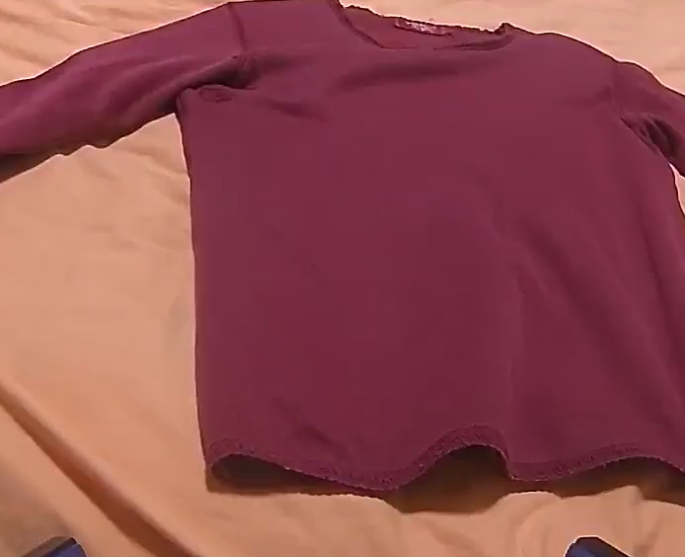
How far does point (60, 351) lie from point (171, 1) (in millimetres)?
469

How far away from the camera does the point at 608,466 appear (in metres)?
0.356

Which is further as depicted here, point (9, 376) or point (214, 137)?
point (214, 137)

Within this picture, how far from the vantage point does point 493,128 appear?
0.580 metres

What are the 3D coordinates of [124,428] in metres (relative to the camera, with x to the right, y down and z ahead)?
(-0.102, 0.068, 0.330)

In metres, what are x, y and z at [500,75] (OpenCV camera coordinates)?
(0.142, -0.185, 0.642)

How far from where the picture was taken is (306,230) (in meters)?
0.459

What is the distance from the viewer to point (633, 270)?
473 millimetres

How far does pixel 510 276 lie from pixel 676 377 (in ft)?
0.391

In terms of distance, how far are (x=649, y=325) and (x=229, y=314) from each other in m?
0.258

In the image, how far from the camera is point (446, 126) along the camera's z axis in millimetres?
571

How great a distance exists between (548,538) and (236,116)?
1.208 feet

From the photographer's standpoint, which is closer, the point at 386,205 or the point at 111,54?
the point at 386,205

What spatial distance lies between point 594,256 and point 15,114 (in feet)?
1.350

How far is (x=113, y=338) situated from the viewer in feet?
1.230

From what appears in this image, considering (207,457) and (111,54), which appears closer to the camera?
(207,457)

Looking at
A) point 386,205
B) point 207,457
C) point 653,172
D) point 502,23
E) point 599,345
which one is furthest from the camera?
point 502,23

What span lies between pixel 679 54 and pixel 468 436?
2.229ft

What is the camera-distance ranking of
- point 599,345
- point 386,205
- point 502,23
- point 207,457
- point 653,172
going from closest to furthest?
point 207,457 < point 599,345 < point 386,205 < point 653,172 < point 502,23

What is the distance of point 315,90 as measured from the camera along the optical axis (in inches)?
22.64

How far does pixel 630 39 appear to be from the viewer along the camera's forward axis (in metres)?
0.808

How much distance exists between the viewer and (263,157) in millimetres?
508

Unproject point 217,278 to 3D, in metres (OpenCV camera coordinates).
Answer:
(-0.071, -0.001, 0.418)
